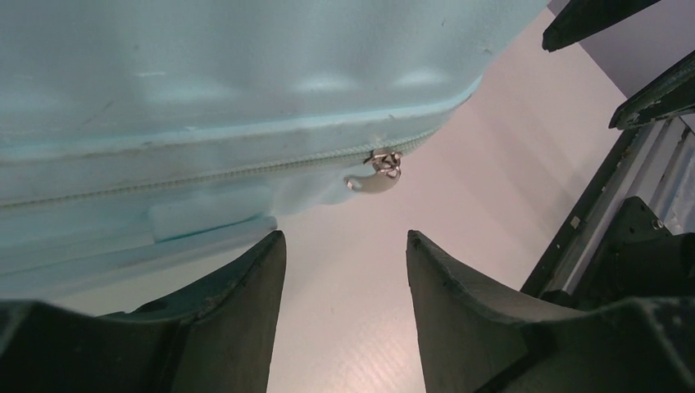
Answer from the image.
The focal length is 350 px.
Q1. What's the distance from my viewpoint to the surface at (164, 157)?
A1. 4 in

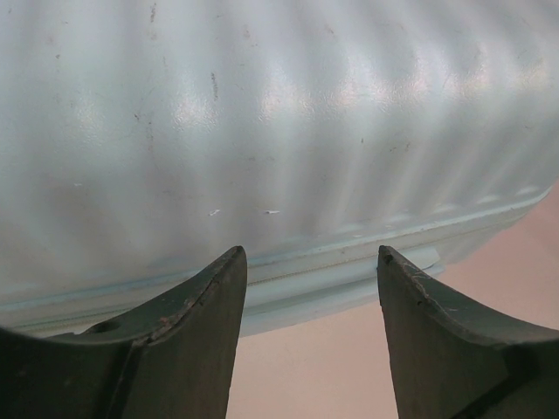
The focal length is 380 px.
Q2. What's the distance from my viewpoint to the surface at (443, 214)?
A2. 8 in

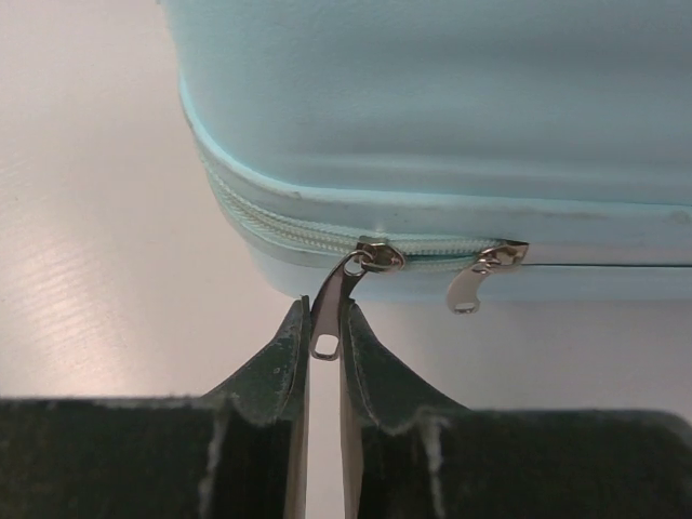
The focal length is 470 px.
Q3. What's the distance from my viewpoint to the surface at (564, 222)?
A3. 5 in

